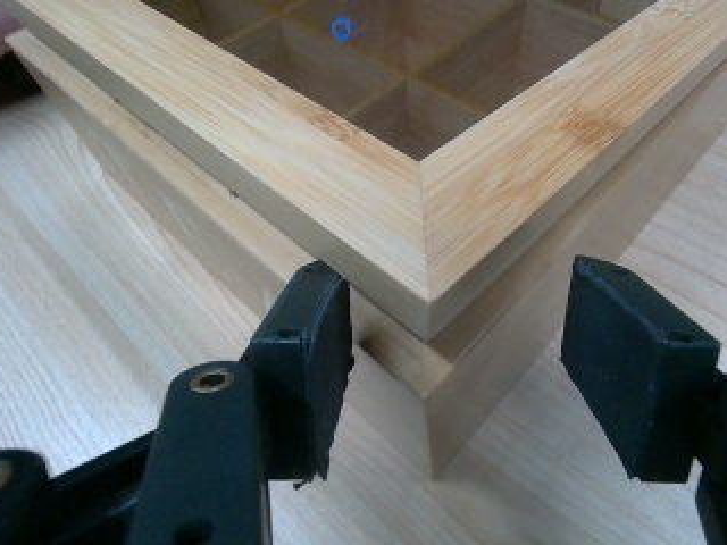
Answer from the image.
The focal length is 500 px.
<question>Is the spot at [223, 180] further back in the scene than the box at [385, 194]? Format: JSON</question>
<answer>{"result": true}</answer>
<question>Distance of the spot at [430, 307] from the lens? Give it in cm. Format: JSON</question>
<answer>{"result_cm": 7.4}</answer>
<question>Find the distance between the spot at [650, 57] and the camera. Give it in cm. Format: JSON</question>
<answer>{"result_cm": 11.3}</answer>
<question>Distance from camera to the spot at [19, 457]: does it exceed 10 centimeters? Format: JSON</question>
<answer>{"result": false}</answer>
